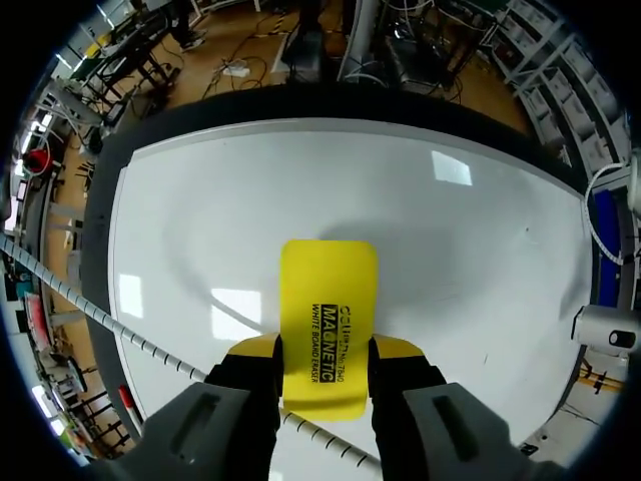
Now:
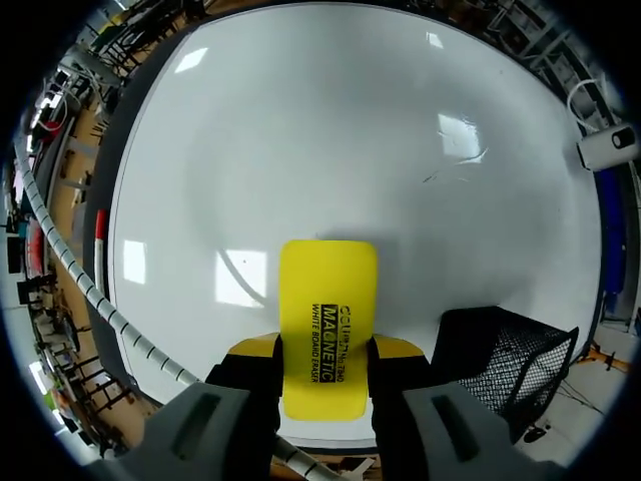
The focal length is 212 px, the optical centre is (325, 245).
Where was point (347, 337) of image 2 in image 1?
moved
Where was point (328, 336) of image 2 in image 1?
moved
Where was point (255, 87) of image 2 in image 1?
hidden
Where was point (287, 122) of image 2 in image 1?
hidden
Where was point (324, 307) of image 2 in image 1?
moved
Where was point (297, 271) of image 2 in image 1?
moved
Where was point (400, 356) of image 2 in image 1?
on the gripper
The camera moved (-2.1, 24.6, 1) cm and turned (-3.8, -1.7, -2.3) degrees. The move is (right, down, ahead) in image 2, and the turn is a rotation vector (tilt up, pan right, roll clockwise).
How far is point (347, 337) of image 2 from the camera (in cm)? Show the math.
Match in image 1: it moved, so can't triangulate
Estimated depth ~ 9.3 cm
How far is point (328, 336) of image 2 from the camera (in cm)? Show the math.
Match in image 1: it moved, so can't triangulate
Estimated depth ~ 9.3 cm
